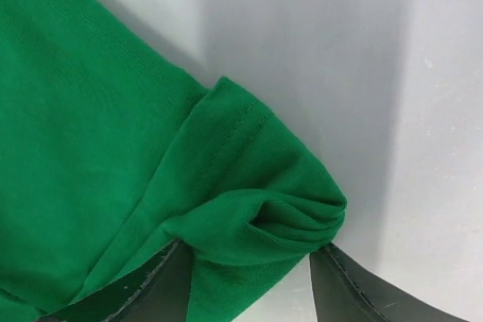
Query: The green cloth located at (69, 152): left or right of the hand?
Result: Left
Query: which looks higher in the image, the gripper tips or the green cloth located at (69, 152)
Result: The green cloth located at (69, 152)
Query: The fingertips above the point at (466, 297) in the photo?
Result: Yes
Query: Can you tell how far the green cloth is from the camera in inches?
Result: 6.2 inches
